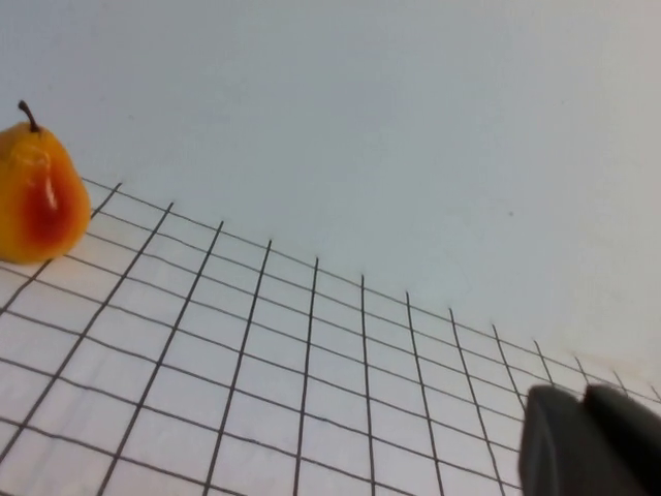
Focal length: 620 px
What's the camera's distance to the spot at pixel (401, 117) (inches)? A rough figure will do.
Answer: 22 in.
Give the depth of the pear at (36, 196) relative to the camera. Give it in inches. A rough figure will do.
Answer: 16 in.
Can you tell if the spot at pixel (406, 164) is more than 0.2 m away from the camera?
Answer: Yes.
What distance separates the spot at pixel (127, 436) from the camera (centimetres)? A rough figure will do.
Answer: 35 cm.
